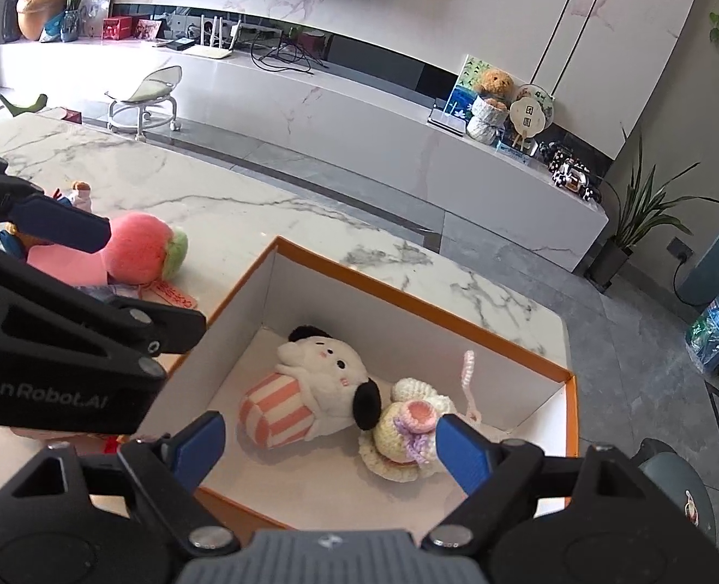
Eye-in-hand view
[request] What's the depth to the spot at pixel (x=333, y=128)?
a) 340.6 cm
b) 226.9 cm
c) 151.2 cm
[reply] c
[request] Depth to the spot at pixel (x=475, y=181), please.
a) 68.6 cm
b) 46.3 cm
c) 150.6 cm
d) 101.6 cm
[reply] c
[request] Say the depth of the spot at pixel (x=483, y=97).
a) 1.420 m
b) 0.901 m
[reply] a
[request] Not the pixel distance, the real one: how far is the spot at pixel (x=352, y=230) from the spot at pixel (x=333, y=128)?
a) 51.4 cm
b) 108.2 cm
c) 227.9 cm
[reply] b
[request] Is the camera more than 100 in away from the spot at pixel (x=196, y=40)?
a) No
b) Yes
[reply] a
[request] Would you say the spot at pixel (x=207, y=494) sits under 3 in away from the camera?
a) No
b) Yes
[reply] a
